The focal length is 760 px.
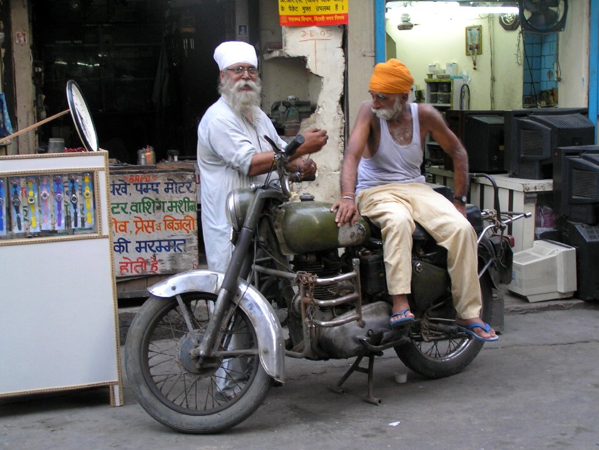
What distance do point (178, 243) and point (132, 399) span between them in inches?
59.5

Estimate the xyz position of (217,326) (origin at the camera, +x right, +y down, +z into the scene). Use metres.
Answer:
(-0.40, 0.49, 3.70)

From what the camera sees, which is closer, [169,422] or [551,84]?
[169,422]

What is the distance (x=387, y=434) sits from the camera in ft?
12.3

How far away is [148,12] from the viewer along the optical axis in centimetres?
865

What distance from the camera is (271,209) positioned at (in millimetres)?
3887

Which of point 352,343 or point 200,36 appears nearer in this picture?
point 352,343

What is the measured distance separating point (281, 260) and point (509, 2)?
15.5ft

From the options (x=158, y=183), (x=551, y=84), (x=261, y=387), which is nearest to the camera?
(x=261, y=387)

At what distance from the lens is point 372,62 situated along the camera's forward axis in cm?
620

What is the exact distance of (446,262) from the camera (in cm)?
430

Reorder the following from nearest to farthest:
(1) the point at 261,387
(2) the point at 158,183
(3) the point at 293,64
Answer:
1. (1) the point at 261,387
2. (2) the point at 158,183
3. (3) the point at 293,64

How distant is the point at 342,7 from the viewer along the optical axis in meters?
6.03

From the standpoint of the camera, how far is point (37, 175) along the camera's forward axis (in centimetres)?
402

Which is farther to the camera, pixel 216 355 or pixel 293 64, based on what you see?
pixel 293 64

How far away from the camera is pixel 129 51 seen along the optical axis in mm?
8876

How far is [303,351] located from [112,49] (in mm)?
6108

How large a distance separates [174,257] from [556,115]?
140 inches

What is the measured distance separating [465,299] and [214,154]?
161 centimetres

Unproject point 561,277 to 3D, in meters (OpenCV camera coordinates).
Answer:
(2.08, 0.42, 6.04)

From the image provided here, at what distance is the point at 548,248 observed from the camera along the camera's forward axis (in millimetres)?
6066

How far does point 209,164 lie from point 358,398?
1545 millimetres

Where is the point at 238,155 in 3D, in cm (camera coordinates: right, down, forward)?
(-32, -37, 402)
